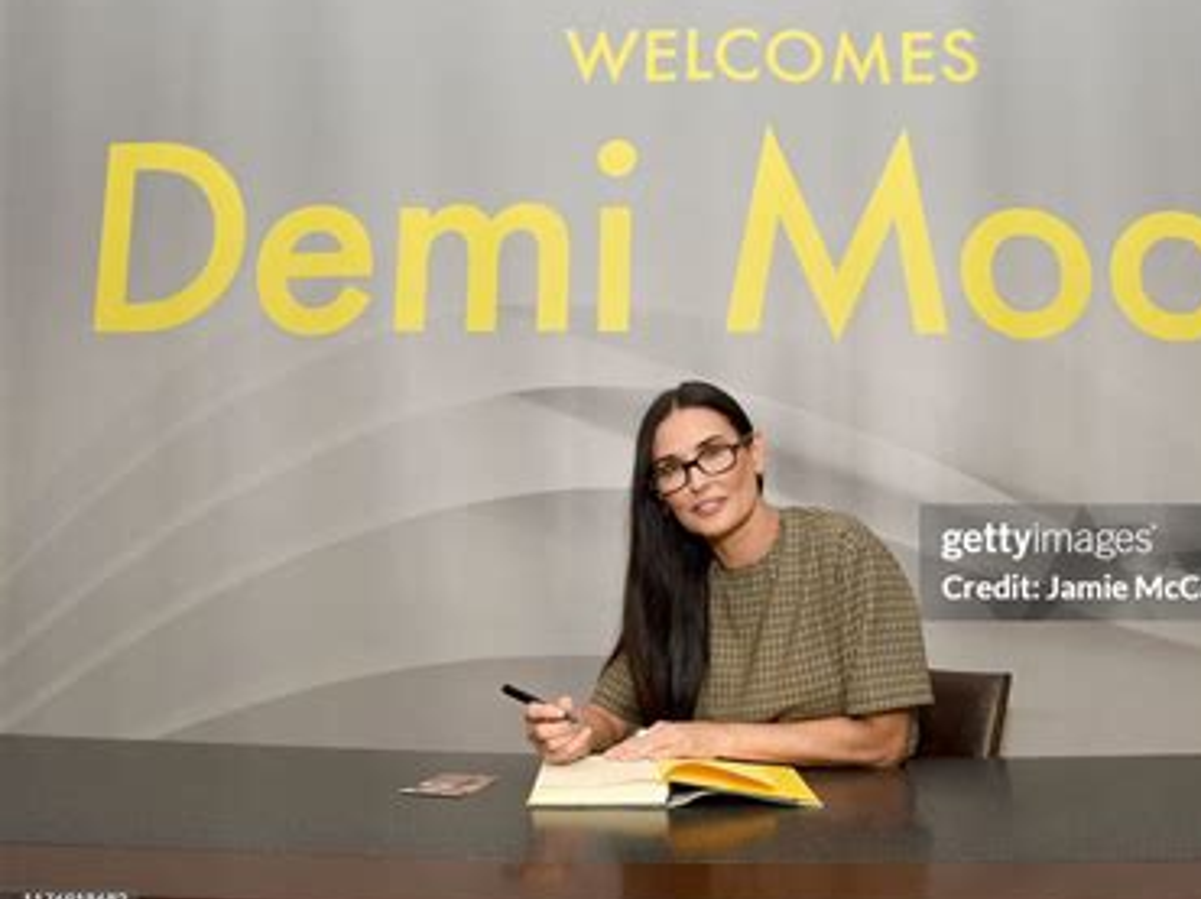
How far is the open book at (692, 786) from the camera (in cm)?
160.2
